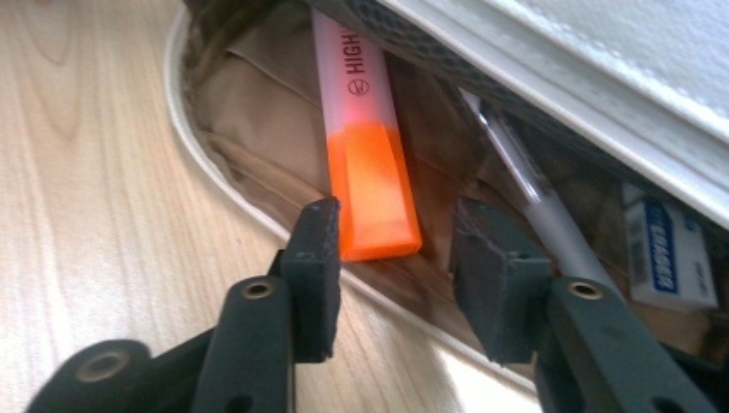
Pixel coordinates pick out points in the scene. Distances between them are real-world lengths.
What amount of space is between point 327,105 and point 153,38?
0.10 metres

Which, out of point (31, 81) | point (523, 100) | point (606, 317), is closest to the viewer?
point (606, 317)

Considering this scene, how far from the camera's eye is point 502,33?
0.245 ft

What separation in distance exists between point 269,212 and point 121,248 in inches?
1.98

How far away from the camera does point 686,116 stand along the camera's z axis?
6.4 centimetres

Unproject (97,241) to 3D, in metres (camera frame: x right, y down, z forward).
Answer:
(-0.090, 0.012, 0.126)

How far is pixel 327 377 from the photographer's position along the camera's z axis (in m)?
0.11

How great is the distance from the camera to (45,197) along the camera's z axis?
131mm

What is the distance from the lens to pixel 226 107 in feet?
0.47

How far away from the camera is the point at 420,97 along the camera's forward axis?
148 mm

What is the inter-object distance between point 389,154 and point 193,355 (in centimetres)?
6.9

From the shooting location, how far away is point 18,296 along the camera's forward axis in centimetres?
11.7

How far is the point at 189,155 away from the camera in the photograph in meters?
0.14

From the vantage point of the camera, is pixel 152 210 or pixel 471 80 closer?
pixel 471 80

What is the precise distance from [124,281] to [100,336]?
1.7cm

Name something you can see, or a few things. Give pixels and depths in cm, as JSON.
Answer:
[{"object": "white pen", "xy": [533, 207], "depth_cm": 12.4}, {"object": "blue label", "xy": [666, 258], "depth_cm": 11.3}, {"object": "orange highlighter", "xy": [370, 172], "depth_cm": 10.3}]

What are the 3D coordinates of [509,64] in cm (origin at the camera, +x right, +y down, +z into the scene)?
(3.0, -2.9, 7.6)

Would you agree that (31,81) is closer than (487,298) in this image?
No
